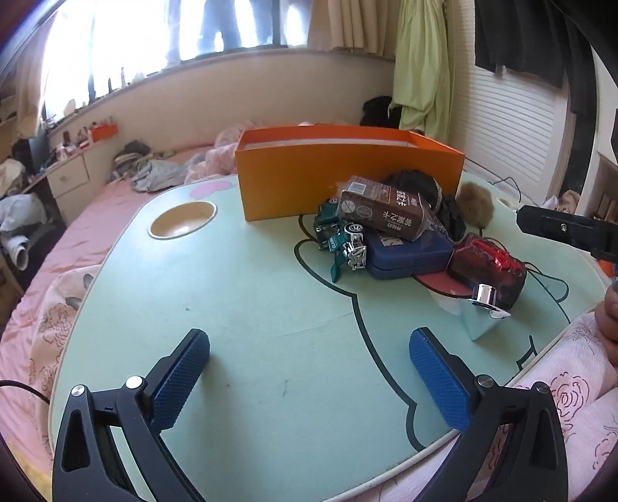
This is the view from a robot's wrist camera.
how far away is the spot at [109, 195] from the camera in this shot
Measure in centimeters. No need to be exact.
~81 cm
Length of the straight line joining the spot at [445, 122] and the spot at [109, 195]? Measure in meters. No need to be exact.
~1.57 m
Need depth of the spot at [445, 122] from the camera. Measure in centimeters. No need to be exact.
~77 cm
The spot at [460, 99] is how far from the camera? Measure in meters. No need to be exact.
~0.68 m
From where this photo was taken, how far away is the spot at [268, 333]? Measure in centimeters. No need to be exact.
~12 cm
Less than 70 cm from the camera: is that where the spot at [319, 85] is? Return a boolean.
false
